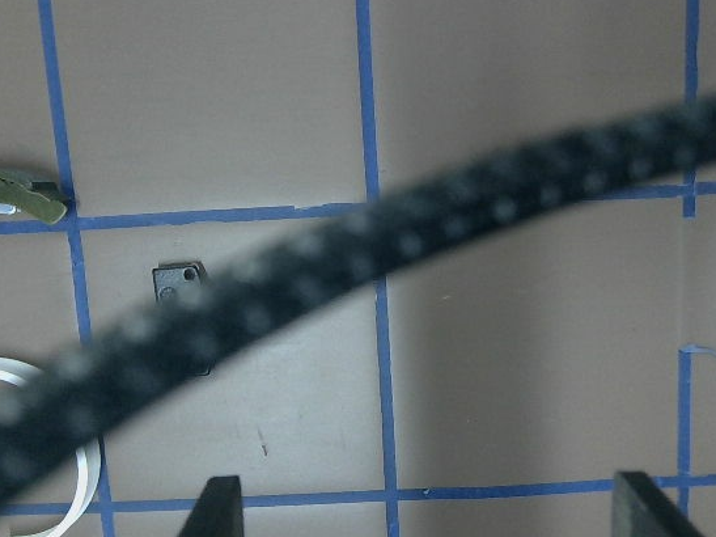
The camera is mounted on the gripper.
### What depth would a depth sensor at the camera report for the spot at pixel x=67, y=100?
A. 10.8 in
B. 18.7 in
B. 18.7 in

### How far does the camera sit from the spot at pixel x=245, y=393?
A. 29.5 in
B. 19.7 in
B. 19.7 in

### What is the true 3D distance from the spot at pixel x=143, y=80 to the spot at pixel x=161, y=294?
A. 10.0 in
B. 6.5 in
B. 6.5 in

